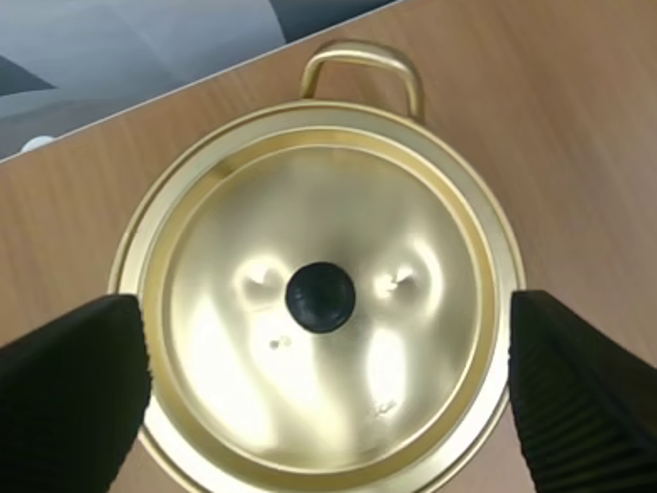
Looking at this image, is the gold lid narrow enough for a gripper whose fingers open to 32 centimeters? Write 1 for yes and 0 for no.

1

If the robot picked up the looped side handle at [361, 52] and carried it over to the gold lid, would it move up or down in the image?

down

